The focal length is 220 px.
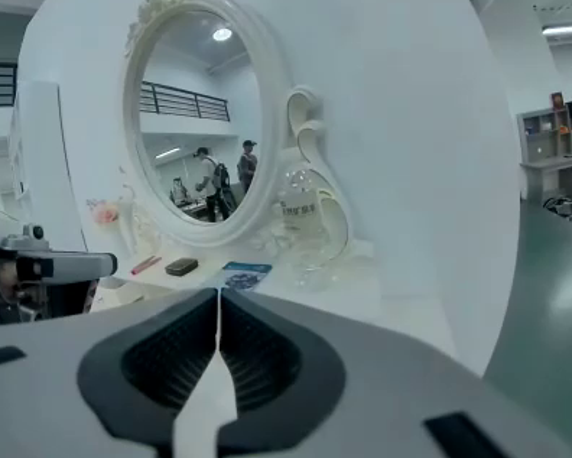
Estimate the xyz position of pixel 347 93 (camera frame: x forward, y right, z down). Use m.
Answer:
(0.346, 0.120, -0.231)

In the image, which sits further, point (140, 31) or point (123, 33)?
point (123, 33)

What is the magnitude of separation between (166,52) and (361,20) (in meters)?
0.505

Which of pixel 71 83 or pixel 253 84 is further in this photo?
pixel 71 83

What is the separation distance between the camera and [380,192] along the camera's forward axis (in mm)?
393

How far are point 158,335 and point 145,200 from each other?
0.634 metres

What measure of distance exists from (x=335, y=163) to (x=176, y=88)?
458 millimetres

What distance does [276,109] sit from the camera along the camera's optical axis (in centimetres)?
34.8

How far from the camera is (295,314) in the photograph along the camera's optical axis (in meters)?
0.088

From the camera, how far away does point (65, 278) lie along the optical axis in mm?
145

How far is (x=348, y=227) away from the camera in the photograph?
0.393 metres

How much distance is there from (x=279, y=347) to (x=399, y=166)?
1.253 feet

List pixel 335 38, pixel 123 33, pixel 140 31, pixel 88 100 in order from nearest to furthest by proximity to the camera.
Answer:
pixel 335 38 → pixel 140 31 → pixel 123 33 → pixel 88 100

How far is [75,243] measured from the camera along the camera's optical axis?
0.933 m

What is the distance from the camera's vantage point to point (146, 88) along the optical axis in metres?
0.478

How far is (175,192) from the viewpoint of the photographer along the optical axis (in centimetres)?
57.1

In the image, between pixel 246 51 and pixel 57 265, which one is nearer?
pixel 57 265

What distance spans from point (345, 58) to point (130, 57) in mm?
590

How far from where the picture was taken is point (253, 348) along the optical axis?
0.277 ft

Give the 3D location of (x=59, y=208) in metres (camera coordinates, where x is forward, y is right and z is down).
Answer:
(0.828, -1.276, -0.052)

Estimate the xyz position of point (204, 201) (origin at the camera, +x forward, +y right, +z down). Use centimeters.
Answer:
(54.1, -21.2, -6.8)

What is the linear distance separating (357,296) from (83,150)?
48.87 inches

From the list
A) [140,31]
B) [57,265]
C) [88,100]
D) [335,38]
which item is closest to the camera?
[57,265]
